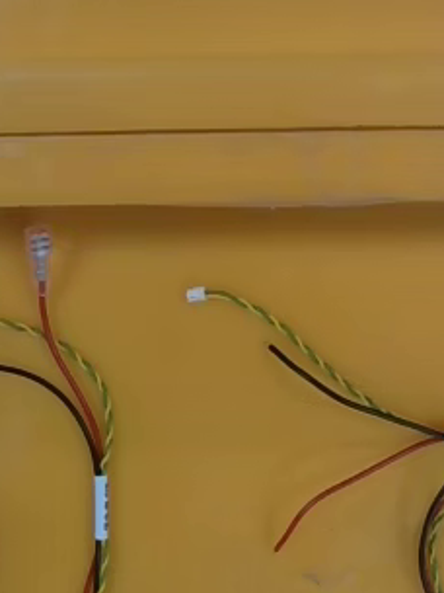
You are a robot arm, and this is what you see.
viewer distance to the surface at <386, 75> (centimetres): 17.0
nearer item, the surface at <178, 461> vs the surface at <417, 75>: surface at <417, 75>
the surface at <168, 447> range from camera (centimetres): 25.1
